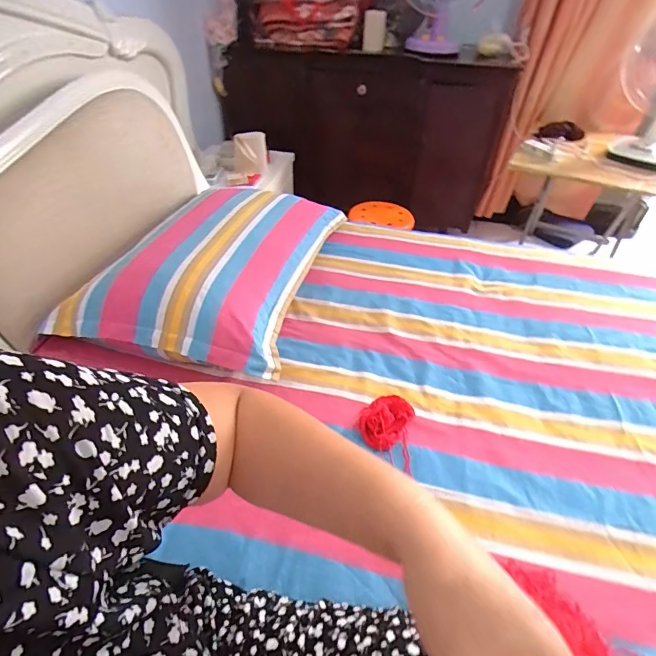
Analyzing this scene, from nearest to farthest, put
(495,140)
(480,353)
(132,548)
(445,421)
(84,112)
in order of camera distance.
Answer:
(132,548)
(445,421)
(480,353)
(84,112)
(495,140)

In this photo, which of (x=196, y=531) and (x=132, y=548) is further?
(x=196, y=531)

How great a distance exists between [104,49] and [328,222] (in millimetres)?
843

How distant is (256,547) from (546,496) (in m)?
0.449

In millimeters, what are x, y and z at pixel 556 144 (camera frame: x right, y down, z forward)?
(920, -738, 1597)

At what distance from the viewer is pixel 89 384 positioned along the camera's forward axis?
0.751 feet

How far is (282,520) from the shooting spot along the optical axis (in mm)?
584

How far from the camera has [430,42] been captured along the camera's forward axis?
1.673m

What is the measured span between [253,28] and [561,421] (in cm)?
183.7

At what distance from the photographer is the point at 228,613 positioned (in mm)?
417

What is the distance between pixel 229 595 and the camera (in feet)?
1.454

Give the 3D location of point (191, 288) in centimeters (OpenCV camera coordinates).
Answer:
(-25.4, -7.3, 73.8)

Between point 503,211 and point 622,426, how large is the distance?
1.793 m

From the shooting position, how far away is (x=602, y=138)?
174.2 centimetres

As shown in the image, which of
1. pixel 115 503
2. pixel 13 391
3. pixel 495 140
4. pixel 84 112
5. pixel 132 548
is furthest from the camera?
pixel 495 140

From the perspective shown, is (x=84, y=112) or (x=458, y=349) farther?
(x=84, y=112)

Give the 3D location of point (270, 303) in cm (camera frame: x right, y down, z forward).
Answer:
(-12.1, -5.3, 84.3)

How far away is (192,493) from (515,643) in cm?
21.5

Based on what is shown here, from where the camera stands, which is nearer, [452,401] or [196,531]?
[196,531]

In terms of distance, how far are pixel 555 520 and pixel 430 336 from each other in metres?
0.407

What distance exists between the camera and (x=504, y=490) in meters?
0.622

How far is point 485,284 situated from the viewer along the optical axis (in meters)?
1.040

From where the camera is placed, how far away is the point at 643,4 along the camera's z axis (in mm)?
1655
